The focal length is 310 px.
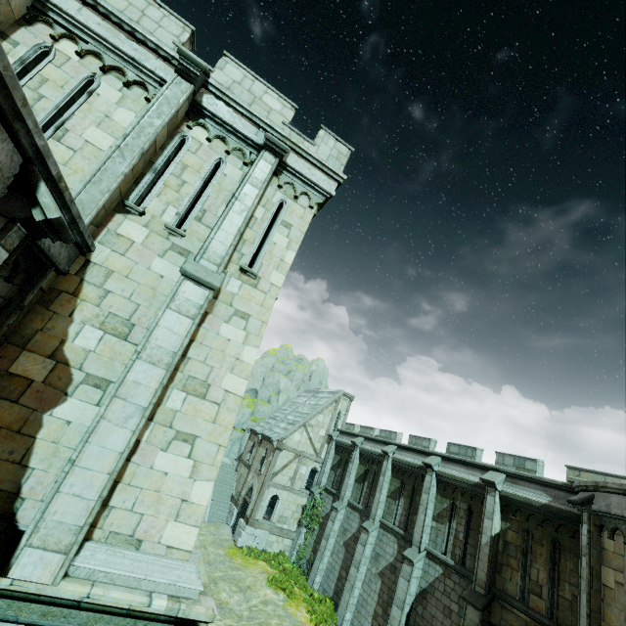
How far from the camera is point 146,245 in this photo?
23.1ft

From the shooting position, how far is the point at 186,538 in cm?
591

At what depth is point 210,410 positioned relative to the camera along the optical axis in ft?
22.0

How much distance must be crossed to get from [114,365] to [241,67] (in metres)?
8.63

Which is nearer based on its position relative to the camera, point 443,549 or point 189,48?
point 189,48

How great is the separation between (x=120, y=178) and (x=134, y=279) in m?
2.10

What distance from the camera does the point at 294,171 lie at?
8.98 metres

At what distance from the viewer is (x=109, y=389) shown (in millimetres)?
6004

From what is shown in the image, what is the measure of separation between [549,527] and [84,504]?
15.3 metres

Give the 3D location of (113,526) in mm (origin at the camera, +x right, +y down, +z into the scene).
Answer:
(-3495, 3753, 5496)

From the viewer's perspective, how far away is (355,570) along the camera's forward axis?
58.4ft

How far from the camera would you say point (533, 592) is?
37.7 ft

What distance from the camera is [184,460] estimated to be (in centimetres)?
625

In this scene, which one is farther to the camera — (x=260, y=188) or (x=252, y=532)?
(x=252, y=532)

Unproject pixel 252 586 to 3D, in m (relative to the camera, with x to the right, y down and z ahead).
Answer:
(-3.44, 15.64, 17.91)

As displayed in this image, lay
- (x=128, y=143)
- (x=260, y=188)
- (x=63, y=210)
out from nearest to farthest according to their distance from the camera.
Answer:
1. (x=63, y=210)
2. (x=128, y=143)
3. (x=260, y=188)

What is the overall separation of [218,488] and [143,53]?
30795 mm

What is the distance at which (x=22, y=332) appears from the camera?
223 inches

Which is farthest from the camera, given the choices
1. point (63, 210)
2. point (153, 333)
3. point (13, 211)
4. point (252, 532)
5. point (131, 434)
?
point (252, 532)

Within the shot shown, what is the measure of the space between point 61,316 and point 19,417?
6.03ft

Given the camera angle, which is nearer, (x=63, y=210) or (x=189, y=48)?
(x=63, y=210)

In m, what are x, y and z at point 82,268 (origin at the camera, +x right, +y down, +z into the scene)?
(-4.68, -0.90, 6.36)

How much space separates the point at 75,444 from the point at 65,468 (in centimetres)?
60
